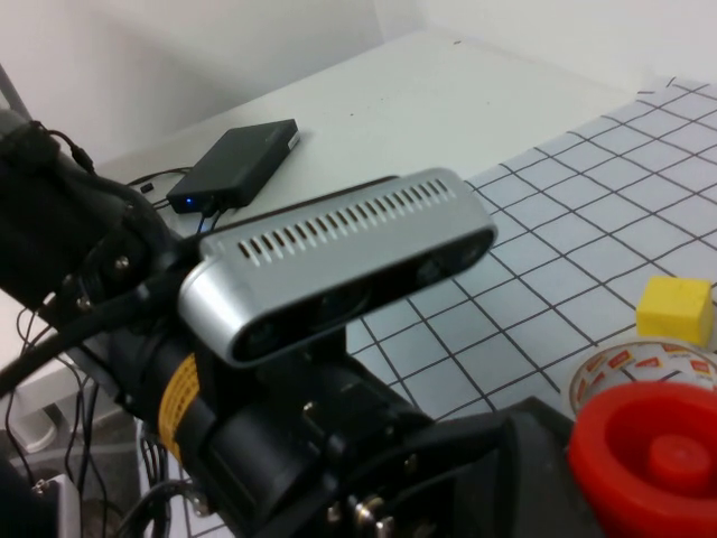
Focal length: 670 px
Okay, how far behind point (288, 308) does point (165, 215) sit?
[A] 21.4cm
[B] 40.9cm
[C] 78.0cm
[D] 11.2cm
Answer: C
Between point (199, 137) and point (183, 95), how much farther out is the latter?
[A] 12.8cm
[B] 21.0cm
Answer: B
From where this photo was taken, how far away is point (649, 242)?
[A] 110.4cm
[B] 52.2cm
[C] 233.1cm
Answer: B
